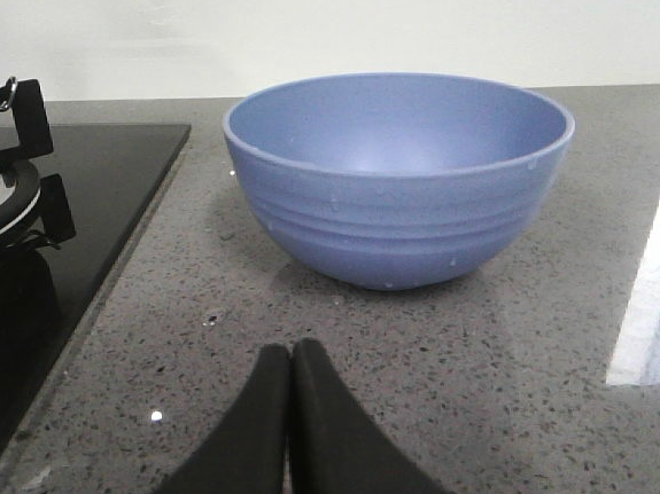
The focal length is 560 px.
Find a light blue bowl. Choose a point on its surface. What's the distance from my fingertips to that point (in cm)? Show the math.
Where the fingertips would meet: at (300, 383), depth ≈ 11.7 cm
Light blue bowl: at (393, 180), depth ≈ 18.5 cm
Forward = object depth - fingertip depth = 18.5 - 11.7 = 6.8 cm
Right of the fingertips ≈ 3.1 cm
Down from the fingertips ≈ -4.8 cm
Distance = sqrt(forward^2 + right^2 + down^2) = sqrt(6.8^2 + 3.1^2 + (-4.8)^2) = 8.9 cm
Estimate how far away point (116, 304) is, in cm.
25.3
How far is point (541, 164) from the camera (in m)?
0.197
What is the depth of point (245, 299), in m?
0.253
